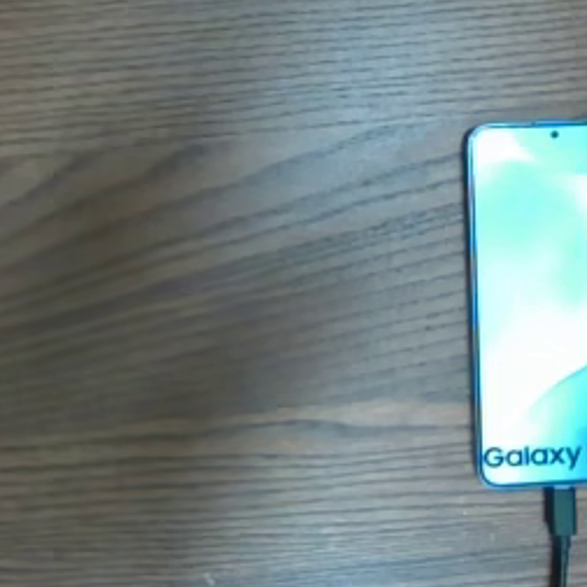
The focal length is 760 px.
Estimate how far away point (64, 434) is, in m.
0.329
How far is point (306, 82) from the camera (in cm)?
32.9
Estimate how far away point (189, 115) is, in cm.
32.8
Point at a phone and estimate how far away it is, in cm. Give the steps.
Location: (553, 171)
Endpoints: (552, 122), (563, 482)
Size in pixels = sqrt((563 - 552)^2 + (482 - 122)^2) = 360 px
Real size: about 15.7 cm
Distance = focal length * real size / size in pixels = 760 * 15.7 / 360 = 33.1 cm
